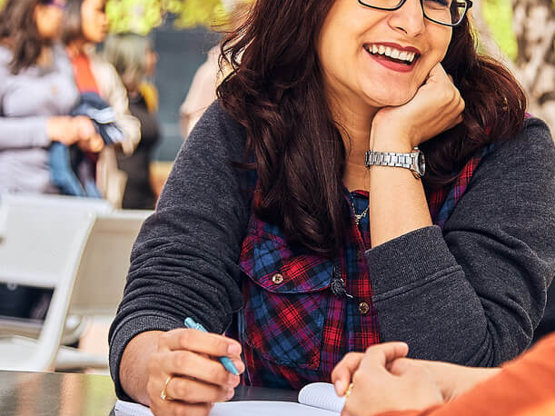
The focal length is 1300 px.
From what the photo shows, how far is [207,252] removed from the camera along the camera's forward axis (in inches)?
87.6

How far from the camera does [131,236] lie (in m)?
4.74

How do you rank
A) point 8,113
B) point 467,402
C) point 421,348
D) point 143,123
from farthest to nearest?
point 143,123 > point 8,113 > point 421,348 > point 467,402

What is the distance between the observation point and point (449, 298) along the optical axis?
81.5 inches

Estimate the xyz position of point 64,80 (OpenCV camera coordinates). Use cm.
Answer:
(-103, -62, 643)

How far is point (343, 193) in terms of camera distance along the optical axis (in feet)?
7.60

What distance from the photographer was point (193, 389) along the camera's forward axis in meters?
1.68

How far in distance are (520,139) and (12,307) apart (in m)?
3.35

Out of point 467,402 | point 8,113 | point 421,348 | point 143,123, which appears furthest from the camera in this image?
point 143,123

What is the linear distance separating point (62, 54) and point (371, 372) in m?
5.30

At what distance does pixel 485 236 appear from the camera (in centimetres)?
221

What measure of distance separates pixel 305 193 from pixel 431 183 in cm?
23

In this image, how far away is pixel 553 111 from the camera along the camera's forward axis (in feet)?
20.9

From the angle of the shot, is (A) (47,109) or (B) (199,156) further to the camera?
(A) (47,109)

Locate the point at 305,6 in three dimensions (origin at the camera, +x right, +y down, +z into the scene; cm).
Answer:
(5, -37, 241)

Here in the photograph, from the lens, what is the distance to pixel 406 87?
2.35 metres

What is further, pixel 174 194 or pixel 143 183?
pixel 143 183

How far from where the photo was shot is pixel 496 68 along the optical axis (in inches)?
99.6

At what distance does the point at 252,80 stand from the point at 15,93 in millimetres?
3900

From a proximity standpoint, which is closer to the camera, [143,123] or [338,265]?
[338,265]

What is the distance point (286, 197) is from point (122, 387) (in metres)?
0.48

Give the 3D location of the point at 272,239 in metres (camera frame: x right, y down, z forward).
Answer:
(-0.01, 0.05, 2.28)

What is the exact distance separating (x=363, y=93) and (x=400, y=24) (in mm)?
140
